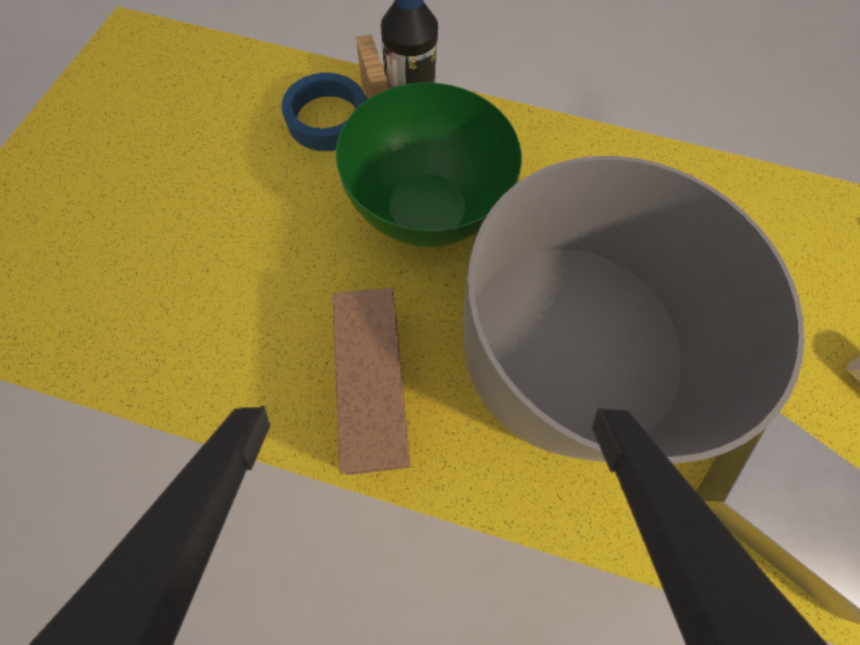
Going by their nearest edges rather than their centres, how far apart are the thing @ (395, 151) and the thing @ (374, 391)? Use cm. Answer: 5.0 centimetres
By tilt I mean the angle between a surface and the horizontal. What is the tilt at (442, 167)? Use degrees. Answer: 43 degrees
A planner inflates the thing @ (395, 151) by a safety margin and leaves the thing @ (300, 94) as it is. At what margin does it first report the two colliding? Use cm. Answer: 5.2 centimetres
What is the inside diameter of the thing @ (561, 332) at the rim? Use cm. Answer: 23.3 centimetres
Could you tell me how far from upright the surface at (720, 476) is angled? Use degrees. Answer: 0 degrees
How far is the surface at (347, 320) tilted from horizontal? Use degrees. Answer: 0 degrees
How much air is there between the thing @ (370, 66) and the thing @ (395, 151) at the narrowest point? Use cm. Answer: 4.8 centimetres
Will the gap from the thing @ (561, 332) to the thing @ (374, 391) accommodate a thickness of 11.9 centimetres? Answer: no
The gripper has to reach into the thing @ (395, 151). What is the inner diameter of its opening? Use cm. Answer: 17.5 centimetres
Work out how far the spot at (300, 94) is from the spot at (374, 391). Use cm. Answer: 39.3 centimetres
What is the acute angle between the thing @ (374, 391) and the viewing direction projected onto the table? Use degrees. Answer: 11 degrees
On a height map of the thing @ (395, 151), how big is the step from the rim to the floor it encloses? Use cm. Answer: 8.5 centimetres
